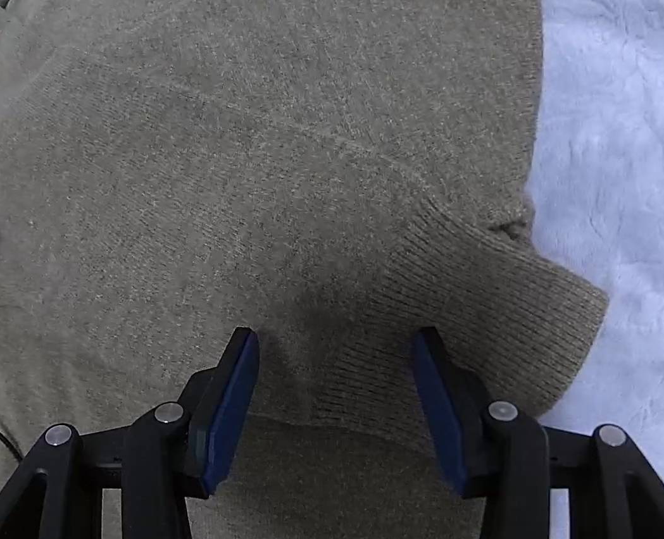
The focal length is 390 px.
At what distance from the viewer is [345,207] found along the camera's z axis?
13.1 centimetres

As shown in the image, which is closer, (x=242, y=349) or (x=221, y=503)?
(x=242, y=349)

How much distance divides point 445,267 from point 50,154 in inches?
7.90

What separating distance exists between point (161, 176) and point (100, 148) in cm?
4.4

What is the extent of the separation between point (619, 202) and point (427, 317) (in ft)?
0.31

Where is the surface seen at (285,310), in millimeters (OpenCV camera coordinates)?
(-16, 15, 136)

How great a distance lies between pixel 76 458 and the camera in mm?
64

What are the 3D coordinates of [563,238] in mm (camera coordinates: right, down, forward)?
(87, -10, 128)

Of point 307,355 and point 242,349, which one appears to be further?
point 307,355

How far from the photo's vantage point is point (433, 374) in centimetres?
9.6

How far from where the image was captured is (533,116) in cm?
12.6

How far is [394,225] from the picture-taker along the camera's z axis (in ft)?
0.42

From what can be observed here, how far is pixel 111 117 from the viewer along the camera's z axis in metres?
0.15

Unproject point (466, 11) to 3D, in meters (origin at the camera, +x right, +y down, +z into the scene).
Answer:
(0.056, -0.106, 0.127)

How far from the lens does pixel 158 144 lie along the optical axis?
5.82 inches

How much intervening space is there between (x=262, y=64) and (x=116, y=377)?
149 millimetres

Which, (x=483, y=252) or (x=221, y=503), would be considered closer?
(x=483, y=252)

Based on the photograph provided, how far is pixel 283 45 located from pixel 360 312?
0.362 feet

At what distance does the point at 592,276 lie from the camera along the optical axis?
0.414ft

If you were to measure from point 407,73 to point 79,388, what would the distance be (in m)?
0.20

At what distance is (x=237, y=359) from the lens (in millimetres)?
103
